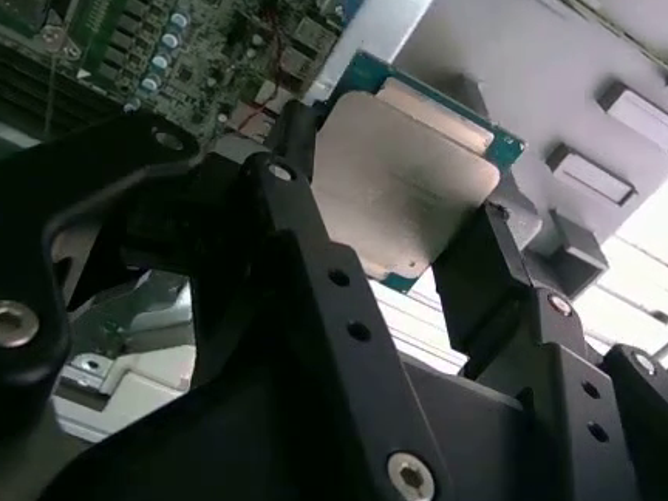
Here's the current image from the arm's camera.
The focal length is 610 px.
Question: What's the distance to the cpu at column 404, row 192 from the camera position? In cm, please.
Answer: 14.2

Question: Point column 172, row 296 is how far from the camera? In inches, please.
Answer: 10.4

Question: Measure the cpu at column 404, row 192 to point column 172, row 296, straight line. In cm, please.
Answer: 15.4

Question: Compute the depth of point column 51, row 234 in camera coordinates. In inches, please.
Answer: 3.0

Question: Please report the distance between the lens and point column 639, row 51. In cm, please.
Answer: 33.1

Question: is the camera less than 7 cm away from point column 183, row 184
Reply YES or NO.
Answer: NO

